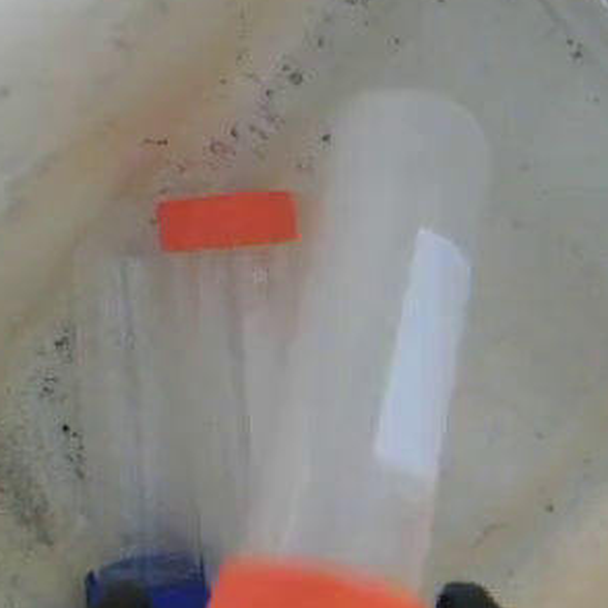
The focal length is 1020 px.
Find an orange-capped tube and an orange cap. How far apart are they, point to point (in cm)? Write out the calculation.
Orange-capped tube: pixel (387, 307), depth ≈ 25.0 cm
Orange cap: pixel (240, 220), depth ≈ 26.4 cm
Gap across the image ≈ 4.4 cm
Depth gap = 26.4 - 25.0 = 1.4 cm
Distance = sqrt(gap across the image^2 + depth gap^2) = sqrt(4.4^2 + 1.4^2) = 4.6 cm
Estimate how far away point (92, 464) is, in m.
0.293
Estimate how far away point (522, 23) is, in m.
0.247
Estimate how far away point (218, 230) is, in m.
0.266
